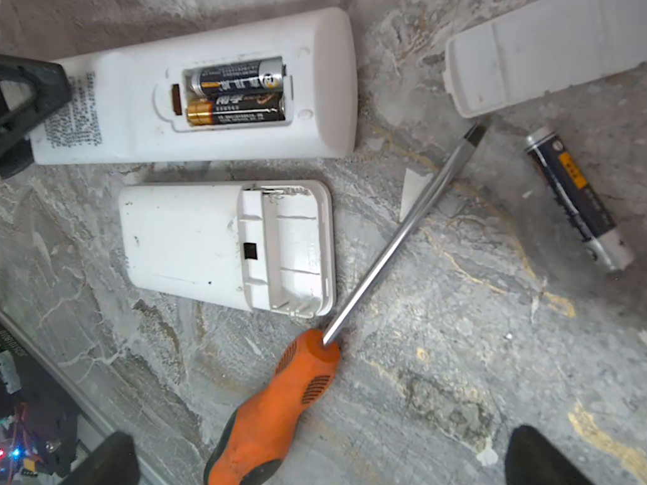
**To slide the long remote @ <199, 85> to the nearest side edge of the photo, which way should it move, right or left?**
Left

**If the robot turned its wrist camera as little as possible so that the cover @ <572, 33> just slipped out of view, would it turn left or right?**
Left

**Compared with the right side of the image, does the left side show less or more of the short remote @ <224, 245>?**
More

